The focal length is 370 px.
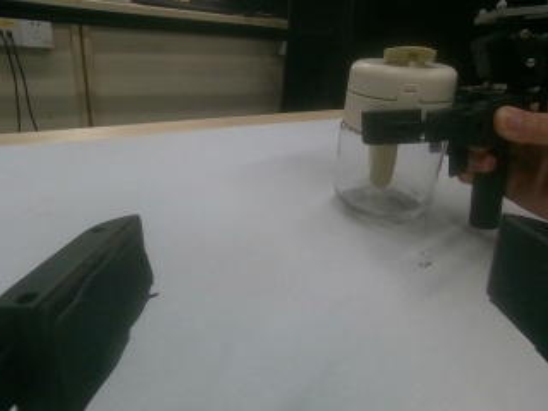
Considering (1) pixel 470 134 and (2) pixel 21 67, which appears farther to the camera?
(2) pixel 21 67

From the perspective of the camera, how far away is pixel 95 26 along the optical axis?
1.272m

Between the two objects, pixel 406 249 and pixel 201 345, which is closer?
pixel 201 345

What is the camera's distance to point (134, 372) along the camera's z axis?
0.166 meters

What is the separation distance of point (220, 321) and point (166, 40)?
4.807ft

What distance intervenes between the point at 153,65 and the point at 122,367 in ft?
4.843

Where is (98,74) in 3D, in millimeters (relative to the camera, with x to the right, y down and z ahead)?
(-634, -474, 1349)

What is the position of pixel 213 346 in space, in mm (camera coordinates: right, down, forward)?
(-30, 69, 183)

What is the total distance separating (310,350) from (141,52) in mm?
1468

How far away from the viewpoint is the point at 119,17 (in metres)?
1.275

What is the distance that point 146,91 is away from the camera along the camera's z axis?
1.479m

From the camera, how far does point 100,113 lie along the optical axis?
1.417 metres

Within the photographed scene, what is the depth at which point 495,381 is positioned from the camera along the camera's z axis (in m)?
0.186

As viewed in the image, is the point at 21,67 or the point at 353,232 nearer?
the point at 353,232

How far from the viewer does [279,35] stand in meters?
1.660

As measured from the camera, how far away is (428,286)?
0.805ft

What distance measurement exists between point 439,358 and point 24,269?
0.234 meters
